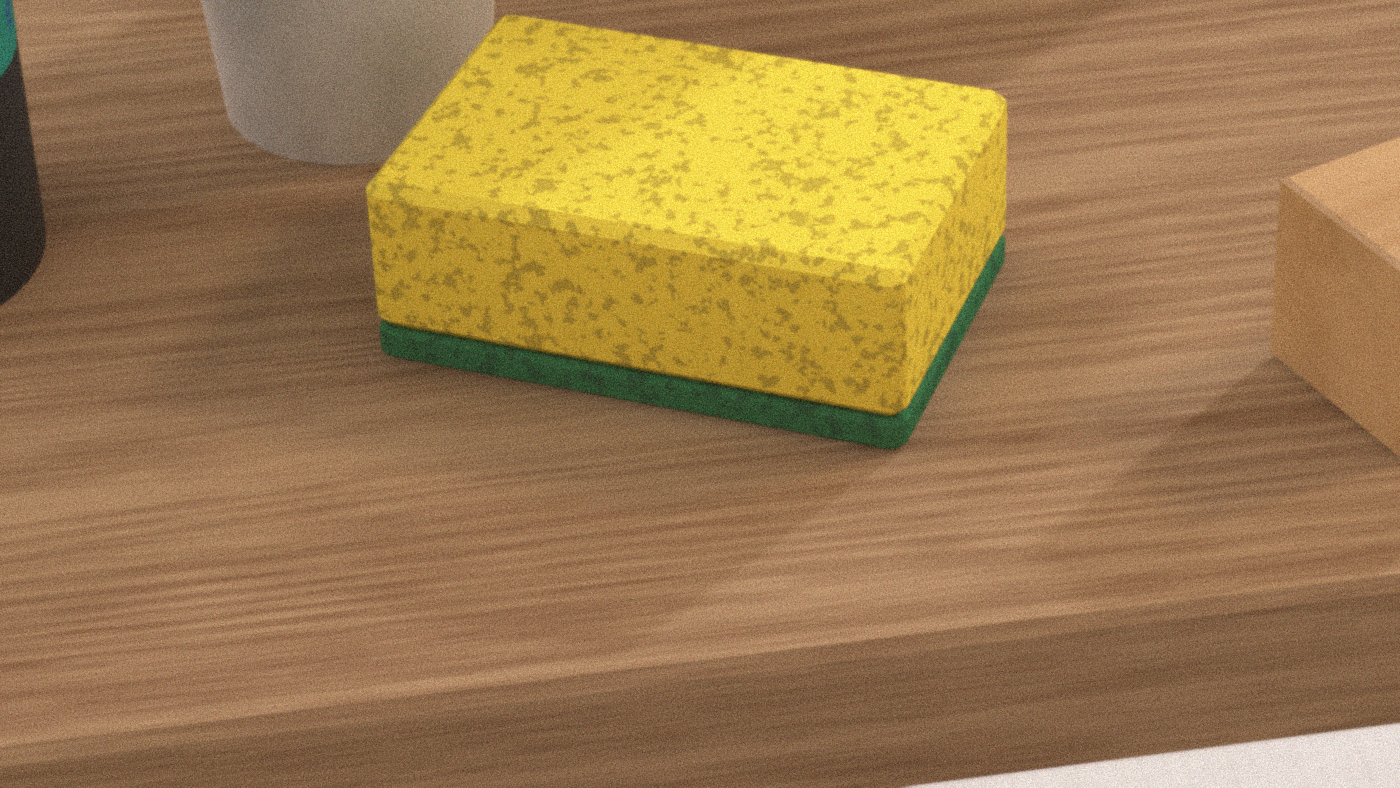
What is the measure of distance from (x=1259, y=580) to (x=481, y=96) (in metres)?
0.154

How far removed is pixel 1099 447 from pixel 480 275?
0.337ft

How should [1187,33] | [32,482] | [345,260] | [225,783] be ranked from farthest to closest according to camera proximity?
[1187,33] → [345,260] → [32,482] → [225,783]

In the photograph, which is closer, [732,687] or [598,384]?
[732,687]

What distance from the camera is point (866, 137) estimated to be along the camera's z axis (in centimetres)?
66.2

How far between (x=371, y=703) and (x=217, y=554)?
4.5 centimetres

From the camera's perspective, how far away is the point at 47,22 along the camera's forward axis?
76.8 centimetres

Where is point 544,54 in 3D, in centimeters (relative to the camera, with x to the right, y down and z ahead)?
(-2.6, -5.7, 68.6)

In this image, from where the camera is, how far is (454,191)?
0.653 meters

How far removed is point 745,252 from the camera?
63.7cm

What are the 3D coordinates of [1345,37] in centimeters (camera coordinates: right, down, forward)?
(11.8, -6.5, 74.8)

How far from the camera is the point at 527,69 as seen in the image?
0.683m

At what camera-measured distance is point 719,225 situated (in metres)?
0.642

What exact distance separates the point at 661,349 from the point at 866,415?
35 millimetres

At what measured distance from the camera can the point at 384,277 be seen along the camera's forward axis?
2.180 ft

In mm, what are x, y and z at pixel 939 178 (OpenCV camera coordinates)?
(38, -34, 651)

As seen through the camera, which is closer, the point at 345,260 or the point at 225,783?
the point at 225,783

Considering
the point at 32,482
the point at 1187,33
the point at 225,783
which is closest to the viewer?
the point at 225,783

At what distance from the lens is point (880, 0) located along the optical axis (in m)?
0.765

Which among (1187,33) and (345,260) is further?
(1187,33)

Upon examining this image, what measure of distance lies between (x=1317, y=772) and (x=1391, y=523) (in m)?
1.317

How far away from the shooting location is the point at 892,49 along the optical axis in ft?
2.461

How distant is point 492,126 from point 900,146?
6.7 centimetres
